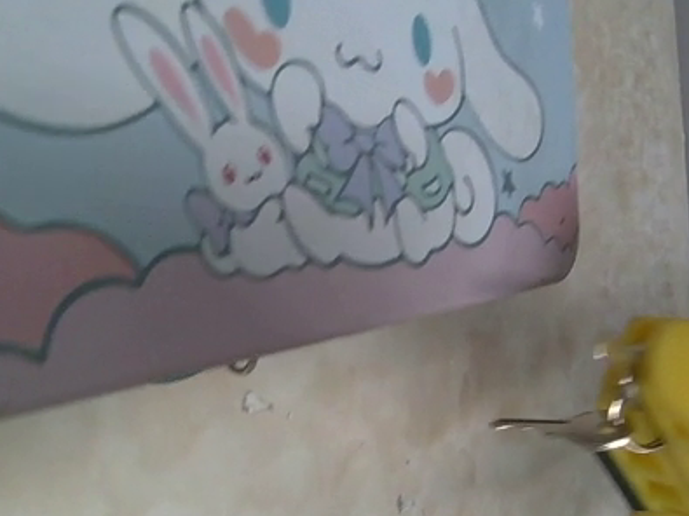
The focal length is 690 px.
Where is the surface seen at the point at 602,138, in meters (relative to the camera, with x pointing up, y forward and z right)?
(0.069, 0.410, 0.149)

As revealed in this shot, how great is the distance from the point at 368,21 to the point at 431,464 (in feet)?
0.601

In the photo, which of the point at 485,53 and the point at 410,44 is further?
the point at 485,53

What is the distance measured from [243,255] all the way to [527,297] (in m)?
0.256

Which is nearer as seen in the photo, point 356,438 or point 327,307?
point 327,307

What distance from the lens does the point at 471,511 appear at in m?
0.269

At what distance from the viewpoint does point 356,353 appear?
21.9 cm

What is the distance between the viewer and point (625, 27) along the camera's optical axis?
0.457 metres

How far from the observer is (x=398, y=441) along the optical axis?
0.233 meters

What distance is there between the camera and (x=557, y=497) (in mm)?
333

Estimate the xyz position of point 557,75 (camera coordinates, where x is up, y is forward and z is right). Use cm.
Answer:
(4.1, 16.1, 4.8)

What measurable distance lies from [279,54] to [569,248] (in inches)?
3.86

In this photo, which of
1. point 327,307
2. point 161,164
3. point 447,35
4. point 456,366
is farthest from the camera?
point 456,366

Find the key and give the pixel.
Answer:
(550,426)

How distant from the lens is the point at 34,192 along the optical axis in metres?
0.062

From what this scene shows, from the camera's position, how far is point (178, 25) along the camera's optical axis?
77 mm

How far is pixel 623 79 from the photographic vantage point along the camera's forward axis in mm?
449

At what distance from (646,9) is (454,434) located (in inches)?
14.73
